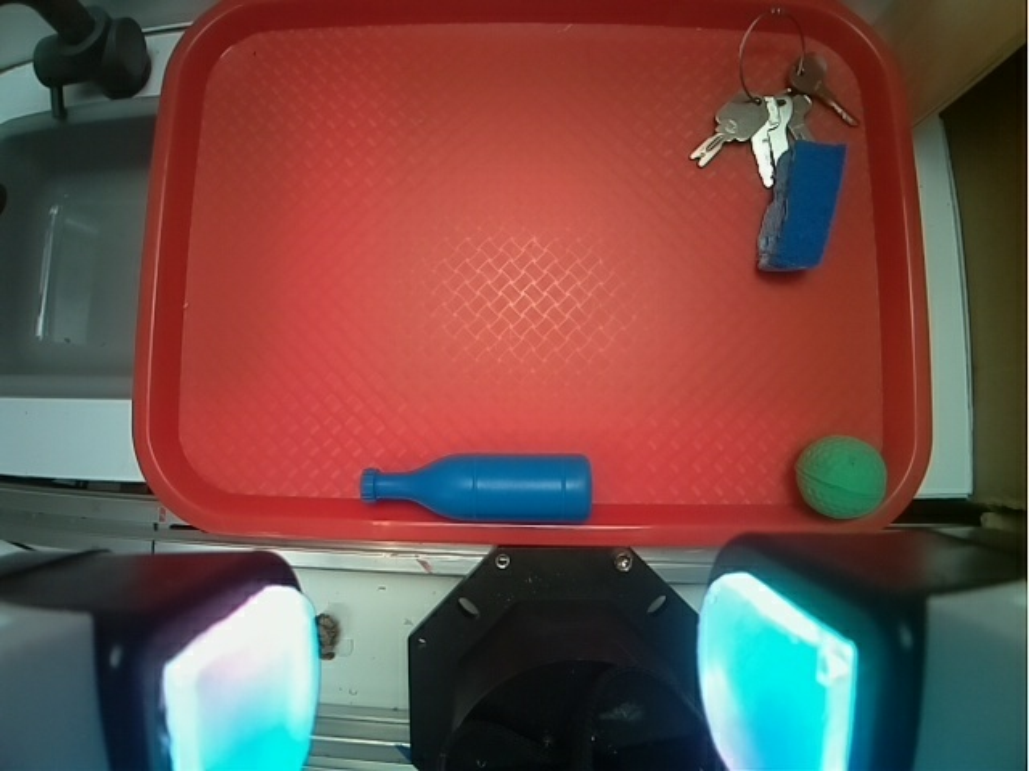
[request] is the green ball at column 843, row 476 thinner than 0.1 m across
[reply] Yes.
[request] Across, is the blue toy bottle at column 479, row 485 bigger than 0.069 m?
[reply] No.
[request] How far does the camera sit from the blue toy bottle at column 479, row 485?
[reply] 26.1 cm.
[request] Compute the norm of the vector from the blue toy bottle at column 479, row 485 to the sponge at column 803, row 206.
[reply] 21.9 cm.
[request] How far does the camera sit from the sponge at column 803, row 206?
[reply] 26.4 cm.
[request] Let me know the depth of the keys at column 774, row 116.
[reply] 28.4 cm.
